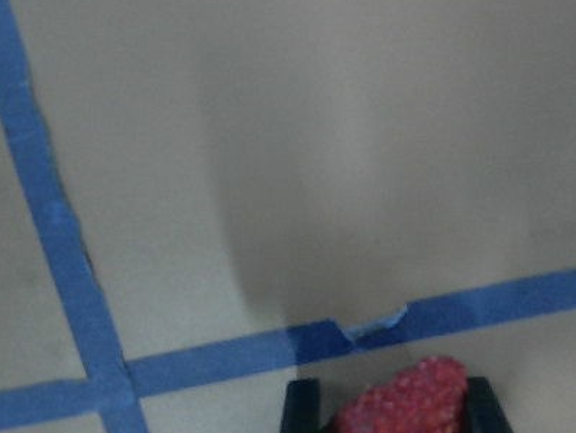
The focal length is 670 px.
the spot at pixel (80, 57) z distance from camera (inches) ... 5.6
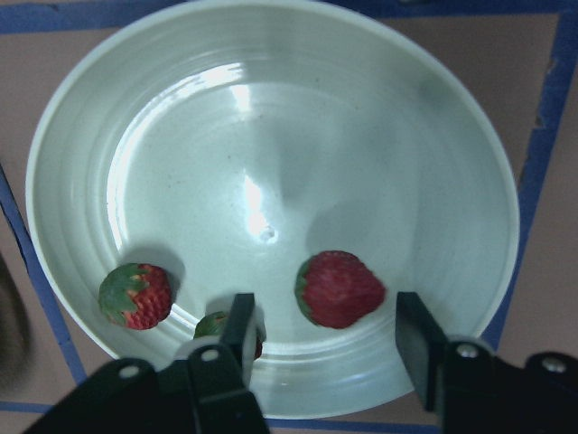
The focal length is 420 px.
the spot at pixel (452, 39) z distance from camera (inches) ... 5.9
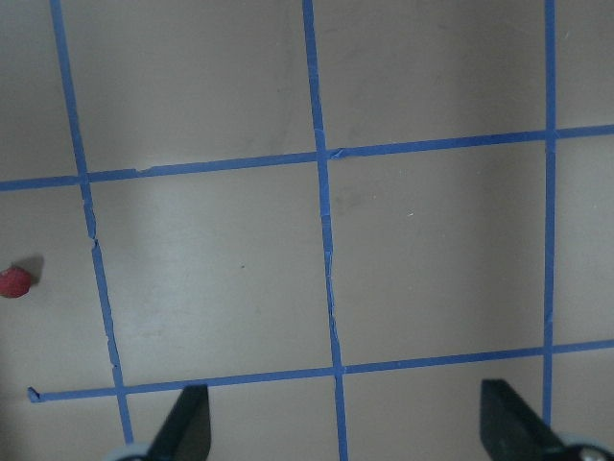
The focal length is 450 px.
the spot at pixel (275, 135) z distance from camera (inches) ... 17.9
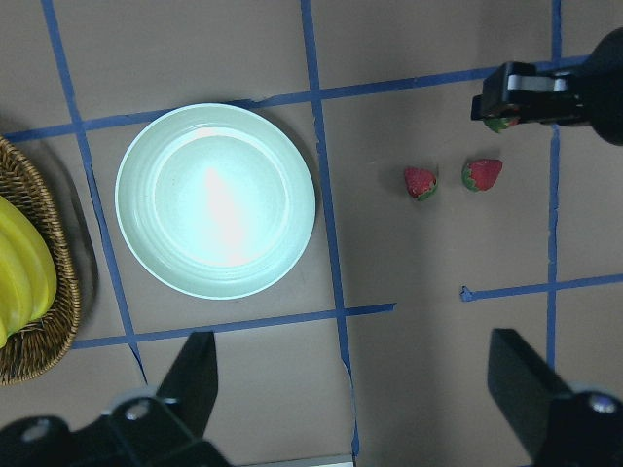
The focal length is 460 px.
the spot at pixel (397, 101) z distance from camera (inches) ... 17.8
